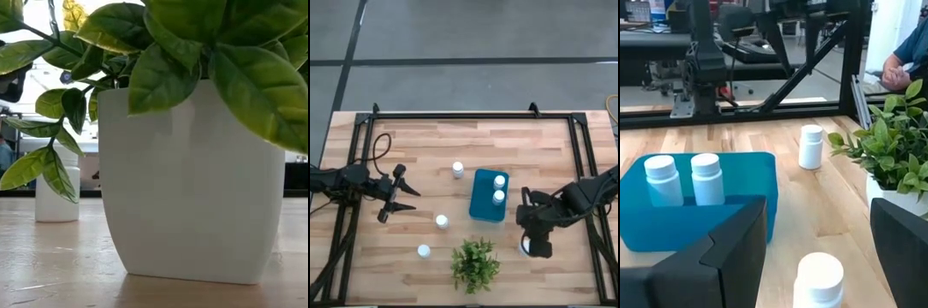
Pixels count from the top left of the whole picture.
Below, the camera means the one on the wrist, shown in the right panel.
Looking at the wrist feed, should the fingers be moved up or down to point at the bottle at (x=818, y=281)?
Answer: down
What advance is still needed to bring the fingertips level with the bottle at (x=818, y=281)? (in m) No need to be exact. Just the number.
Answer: 0.07
